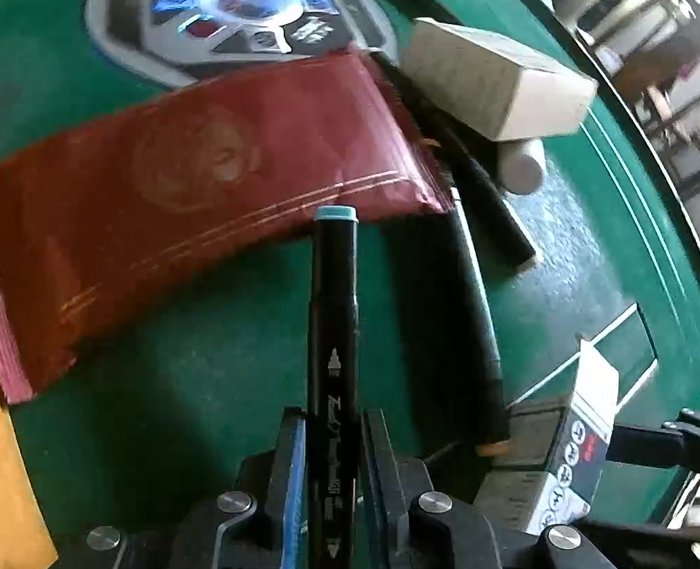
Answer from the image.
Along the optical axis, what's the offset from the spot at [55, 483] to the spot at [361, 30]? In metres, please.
Around 0.139 m, I think.
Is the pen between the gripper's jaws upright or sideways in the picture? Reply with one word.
Upright
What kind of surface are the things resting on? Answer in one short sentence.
They are resting on a green tabletop with white line markings.
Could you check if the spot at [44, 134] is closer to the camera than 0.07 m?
no
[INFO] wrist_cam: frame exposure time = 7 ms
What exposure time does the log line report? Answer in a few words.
7 ms
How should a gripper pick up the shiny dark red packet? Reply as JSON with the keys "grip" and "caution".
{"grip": "pinch it gently across its narrower width", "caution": "avoid squeezing hard, as the soft wrapping could crush or tear"}
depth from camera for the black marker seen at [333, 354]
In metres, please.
It's 0.115 m away.
